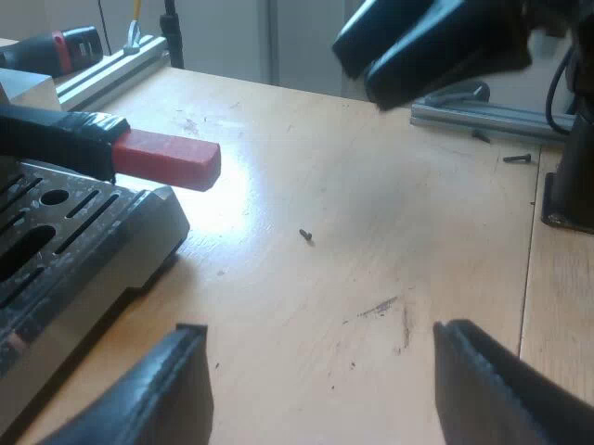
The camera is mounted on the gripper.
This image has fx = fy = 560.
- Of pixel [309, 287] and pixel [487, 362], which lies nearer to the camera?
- pixel [487, 362]
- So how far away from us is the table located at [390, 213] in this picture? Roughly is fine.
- 48 centimeters
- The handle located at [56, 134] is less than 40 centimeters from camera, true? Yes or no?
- yes
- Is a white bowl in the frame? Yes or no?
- no
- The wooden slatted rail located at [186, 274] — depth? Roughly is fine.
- I can't answer that: there isn't a wooden slatted rail in the photo.
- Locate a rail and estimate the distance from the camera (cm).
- [111, 65], 66 centimeters
